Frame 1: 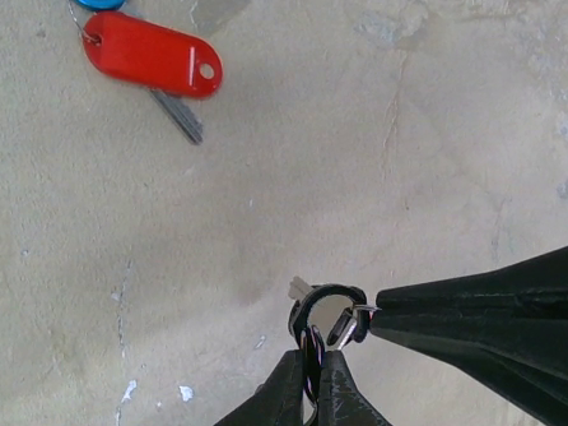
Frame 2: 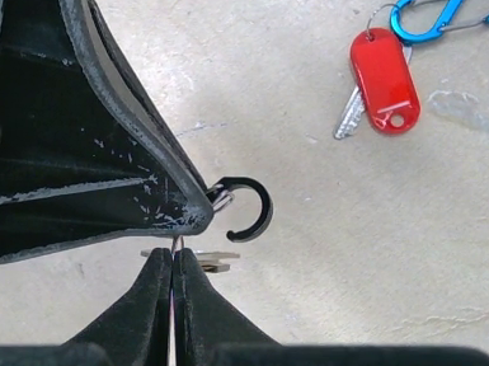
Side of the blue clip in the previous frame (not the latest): left.
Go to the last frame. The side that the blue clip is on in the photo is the right.
